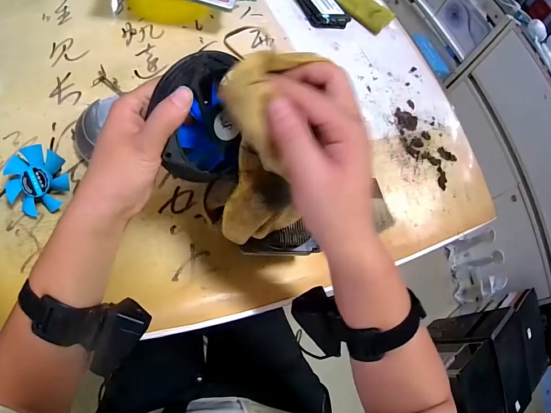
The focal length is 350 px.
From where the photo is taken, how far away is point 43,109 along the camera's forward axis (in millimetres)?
329

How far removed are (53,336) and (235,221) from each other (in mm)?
175

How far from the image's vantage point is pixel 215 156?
0.261 meters

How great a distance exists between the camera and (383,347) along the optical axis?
0.820 feet

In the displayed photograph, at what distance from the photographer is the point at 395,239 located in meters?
0.425

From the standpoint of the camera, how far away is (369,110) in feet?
1.599

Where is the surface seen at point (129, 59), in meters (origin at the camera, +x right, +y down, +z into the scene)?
(-0.181, -0.190, 0.387)

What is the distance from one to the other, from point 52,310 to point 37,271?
0.032 metres

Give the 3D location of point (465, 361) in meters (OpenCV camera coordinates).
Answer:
(0.567, 0.431, 0.808)

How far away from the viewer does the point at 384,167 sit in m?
0.463

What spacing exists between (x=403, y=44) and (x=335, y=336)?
548 millimetres

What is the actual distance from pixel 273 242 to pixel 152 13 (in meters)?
0.362

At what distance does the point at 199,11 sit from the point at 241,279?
0.383 metres

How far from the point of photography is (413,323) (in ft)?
0.823

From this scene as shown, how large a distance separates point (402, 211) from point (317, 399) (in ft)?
1.079

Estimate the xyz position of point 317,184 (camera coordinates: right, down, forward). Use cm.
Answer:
(2.5, -1.3, 20.6)

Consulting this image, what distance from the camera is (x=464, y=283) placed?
1358 millimetres

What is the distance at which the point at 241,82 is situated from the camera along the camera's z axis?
0.198 meters
